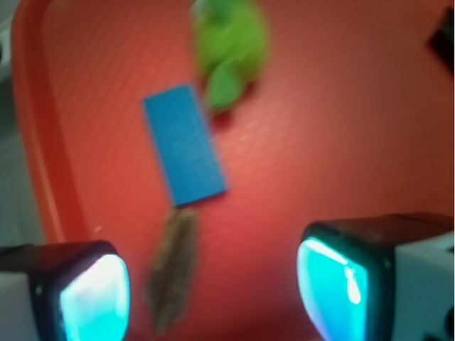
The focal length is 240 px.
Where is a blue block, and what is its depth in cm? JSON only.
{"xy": [180, 134], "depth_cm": 12.3}
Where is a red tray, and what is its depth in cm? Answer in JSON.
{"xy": [342, 133], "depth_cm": 13.4}
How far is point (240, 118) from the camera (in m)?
0.139
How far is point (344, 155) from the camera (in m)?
0.132
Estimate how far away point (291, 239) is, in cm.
12.7
